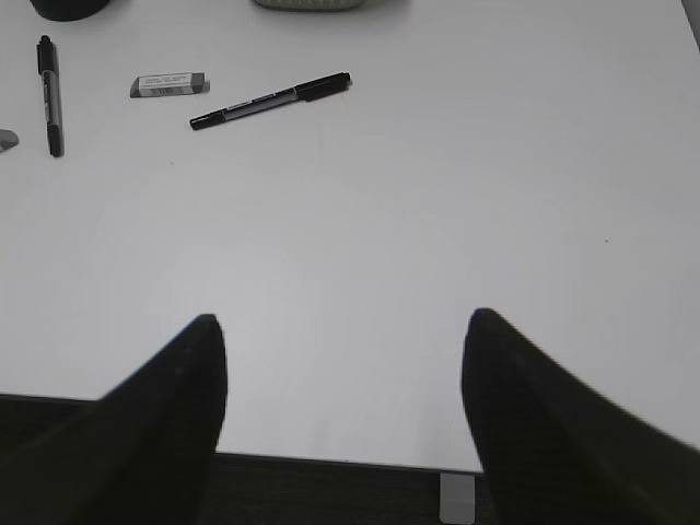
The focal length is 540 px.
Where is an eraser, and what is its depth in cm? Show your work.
Pixel: (170, 85)
Edge pixels: (132, 87), (209, 82)
Size in the image = sqrt((209 - 132)**2 + (87 - 82)**2) = 77 px
Real size ~ 6.3 cm
Depth = focal length * real size / size in the image = 540 * 6.3 / 77 = 44.2 cm
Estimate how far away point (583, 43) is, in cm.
48.2
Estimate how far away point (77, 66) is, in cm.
47.6
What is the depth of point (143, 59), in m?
0.48
